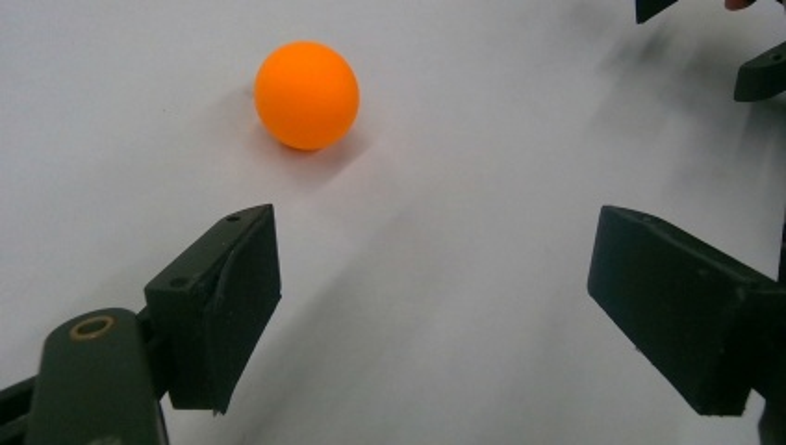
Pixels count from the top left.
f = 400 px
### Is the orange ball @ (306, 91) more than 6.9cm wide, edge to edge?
no

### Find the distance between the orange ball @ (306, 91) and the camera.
5.6in

